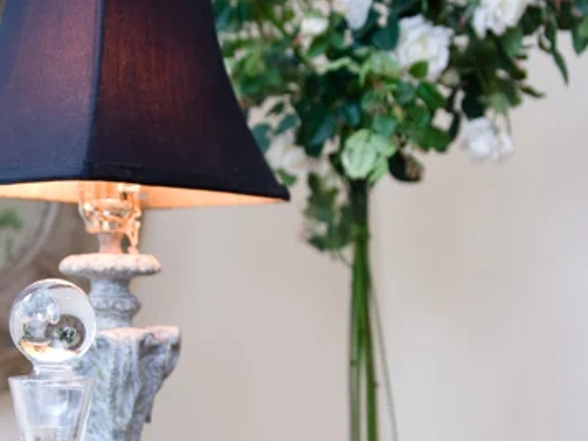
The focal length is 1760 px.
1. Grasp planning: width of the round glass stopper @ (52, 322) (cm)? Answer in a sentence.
The real width of the round glass stopper @ (52, 322) is roughly 5.2 cm.
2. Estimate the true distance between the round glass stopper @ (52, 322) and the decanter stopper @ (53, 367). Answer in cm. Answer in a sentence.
In the real scene, the round glass stopper @ (52, 322) and the decanter stopper @ (53, 367) are separated by 3.7 cm, point to point.
